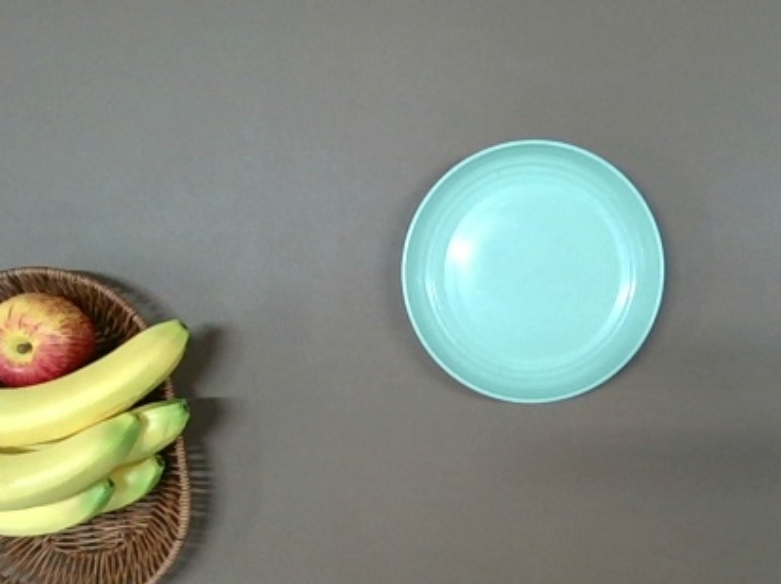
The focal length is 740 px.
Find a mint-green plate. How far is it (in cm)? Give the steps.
Pixel: (536, 271)
Edges: (401, 272), (664, 272)
Size in pixels = 664 - 401 = 263 px
Actual size ≈ 20.0 cm
Distance = focal length · actual size / size in pixels = 740 · 20.0 / 263 = 56.3 cm
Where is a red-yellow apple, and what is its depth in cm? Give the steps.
Pixel: (36, 335)
Edges: (25, 293), (47, 381)
Size in pixels = √((47 - 25)² + (381 - 293)²) = 91 px
Actual size ≈ 6.6 cm
Distance = focal length · actual size / size in pixels = 740 · 6.6 / 91 = 53.7 cm
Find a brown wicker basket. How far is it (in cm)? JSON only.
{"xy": [89, 562], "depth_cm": 60.8}
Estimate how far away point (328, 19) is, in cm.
56.2
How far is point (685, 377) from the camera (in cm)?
58.6
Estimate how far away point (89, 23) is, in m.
0.567
